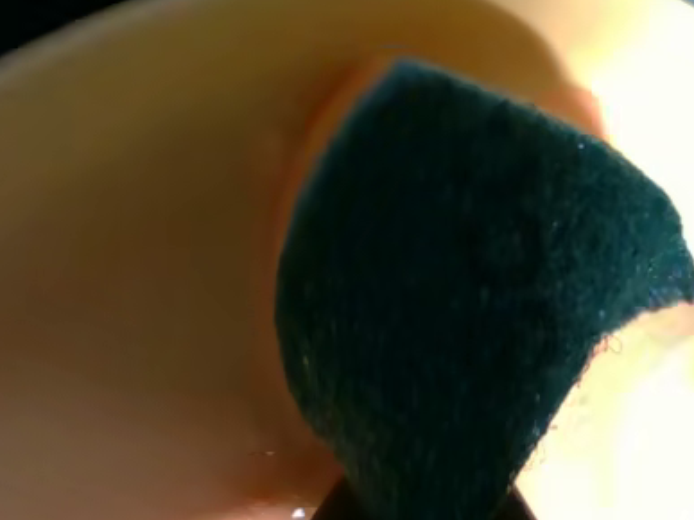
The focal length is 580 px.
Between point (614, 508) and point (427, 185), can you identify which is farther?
point (614, 508)

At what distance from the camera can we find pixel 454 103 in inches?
2.81

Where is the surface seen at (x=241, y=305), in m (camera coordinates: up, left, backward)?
(-0.007, 0.015, -0.089)

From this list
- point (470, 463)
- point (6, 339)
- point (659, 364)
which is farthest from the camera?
point (659, 364)

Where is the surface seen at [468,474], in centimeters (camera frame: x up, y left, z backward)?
(-2.5, -1.4, -6.5)

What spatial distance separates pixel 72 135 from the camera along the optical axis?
0.077m

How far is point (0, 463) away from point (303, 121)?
0.066 m

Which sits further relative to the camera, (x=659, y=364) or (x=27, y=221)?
(x=659, y=364)

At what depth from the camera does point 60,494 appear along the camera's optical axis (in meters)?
0.094

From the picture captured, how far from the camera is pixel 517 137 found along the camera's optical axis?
7.0 centimetres

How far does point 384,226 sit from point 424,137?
0.040 ft

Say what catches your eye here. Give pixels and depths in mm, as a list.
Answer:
- dark green sponge (472, 293): 68 mm

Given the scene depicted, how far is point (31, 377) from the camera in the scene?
0.088 m

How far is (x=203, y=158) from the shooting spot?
0.081m

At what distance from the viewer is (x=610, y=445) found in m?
0.118

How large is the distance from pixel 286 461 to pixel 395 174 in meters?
0.052

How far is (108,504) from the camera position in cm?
9.6

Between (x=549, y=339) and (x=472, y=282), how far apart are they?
11mm
